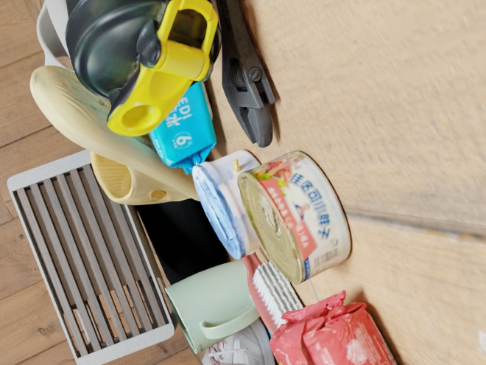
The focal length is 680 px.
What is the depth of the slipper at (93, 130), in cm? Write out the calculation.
Edge pixels: (34, 70), (179, 201)
Real size across the line of sight ~ 19.6 cm
Apparent size = sqrt((179 - 34)**2 + (201 - 70)**2) = 195 px
Depth = focal length * real size / apparent size = 680 * 19.6 / 195 = 68.3 cm
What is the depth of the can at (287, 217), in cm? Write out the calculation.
Edge pixels: (273, 159), (320, 272)
Real size across the line of sight ~ 8.4 cm
Apparent size = sqrt((320 - 273)**2 + (272 - 159)**2) = 122 px
Depth = focal length * real size / apparent size = 680 * 8.4 / 122 = 46.8 cm
